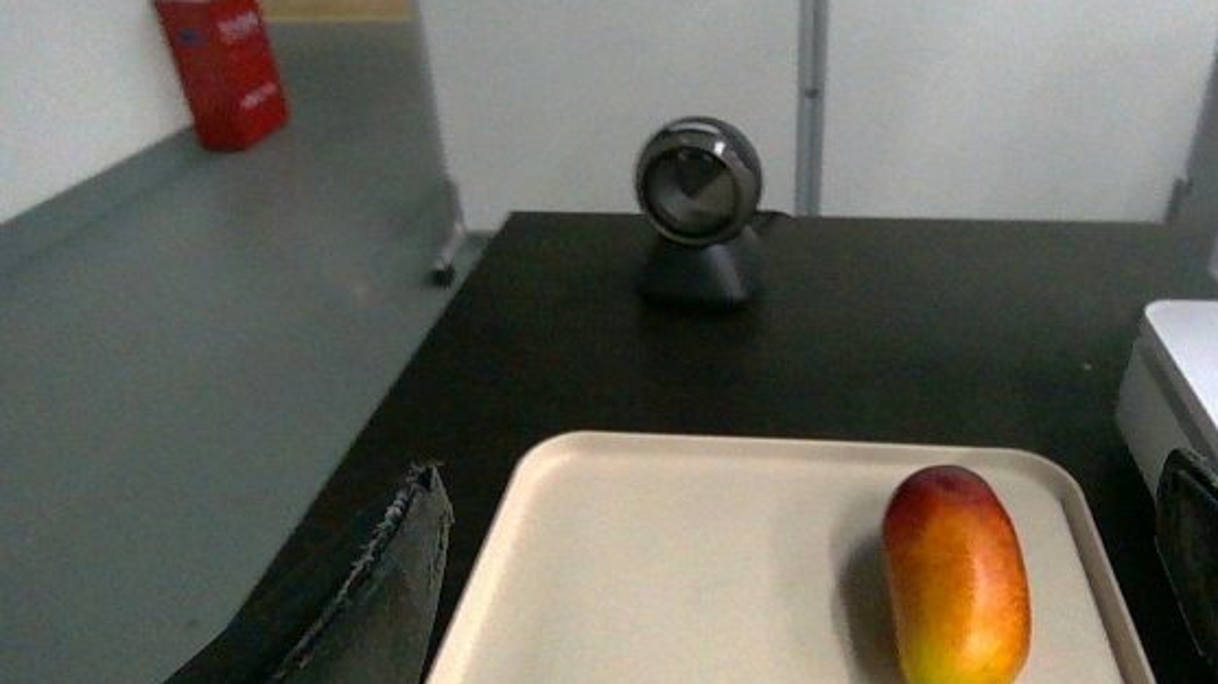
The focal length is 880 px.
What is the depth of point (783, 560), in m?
0.43
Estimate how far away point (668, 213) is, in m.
0.63
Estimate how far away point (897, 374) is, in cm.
57.2
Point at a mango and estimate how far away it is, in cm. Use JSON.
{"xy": [956, 584], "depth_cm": 35.3}
